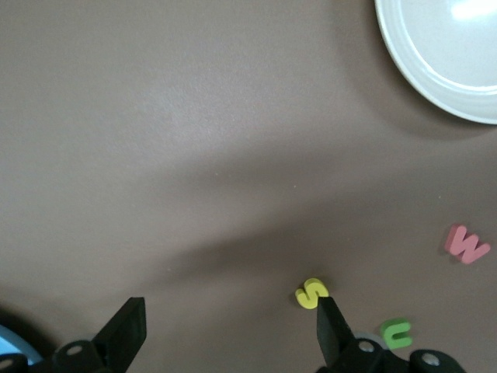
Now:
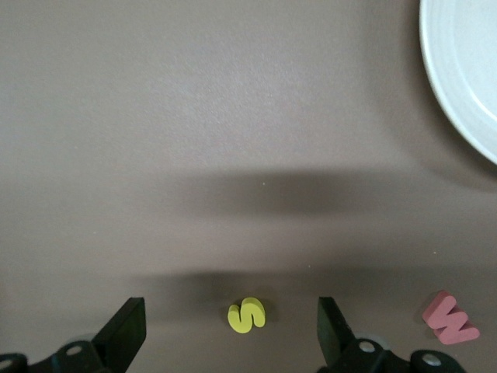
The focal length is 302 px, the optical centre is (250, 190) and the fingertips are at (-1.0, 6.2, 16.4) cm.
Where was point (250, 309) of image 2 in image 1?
[313, 287]
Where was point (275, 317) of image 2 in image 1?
[333, 287]
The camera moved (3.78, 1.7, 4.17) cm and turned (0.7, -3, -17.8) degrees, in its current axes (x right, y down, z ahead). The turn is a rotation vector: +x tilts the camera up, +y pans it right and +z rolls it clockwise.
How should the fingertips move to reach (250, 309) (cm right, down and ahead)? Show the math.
In image 1: (313, 287)
Lens distortion: small
Corrected for the turn = (313, 287) rotated by (-0.7, 3, 17.8) degrees = (296, 309)
Shift in x = 296 - 250 = 46 px
Pixels from centre = 296 - 250 = 46 px
Depth = (focal length * move right - pixels from centre * move ahead) / shift = (302 * 3.78 - 46 * 4.17) / 46 = (1141.56 - 191.82) / 46 = 949.74 / 46 = 20.6 cm
Right of the camera = (x - centre x) * depth / focal length = (250 - 250) * 20.6 / 302 = 0.0 cm
Down from the camera = (y - centre y) * depth / focal length = (309 - 190) * 20.6 / 302 = 8.1 cm
From the fingertips = (right, down, depth) - fingertips = (0.0, 8.1, 20.6) - (-1.0, 6.2, 16.4) = (1.0, 1.9, 4.2) cm
Between the fingers? no
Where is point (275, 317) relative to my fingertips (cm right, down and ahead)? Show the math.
In image 1: (333, 287)
Lens distortion: small
Corrected for the turn = (333, 287) rotated by (-0.7, 3, 17.8) degrees = (315, 316)
Shift in x = 315 - 275 = 40 px
Pixels from centre = 315 - 250 = 65 px
Depth = (focal length * move right - pixels from centre * move ahead) / shift = (302 * 3.78 - 65 * 4.17) / 40 = (1141.56 - 271.05) / 40 = 870.51 / 40 = 21.8 cm
Right of the camera = (x - centre x) * depth / focal length = (275 - 250) * 21.8 / 302 = 1.8 cm
Down from the camera = (y - centre y) * depth / focal length = (317 - 190) * 21.8 / 302 = 9.2 cm
From the fingertips = (right, down, depth) - fingertips = (1.8, 9.2, 21.8) - (-1.0, 6.2, 16.4) = (2.8, 3.0, 5.4) cm
Between the fingers? no
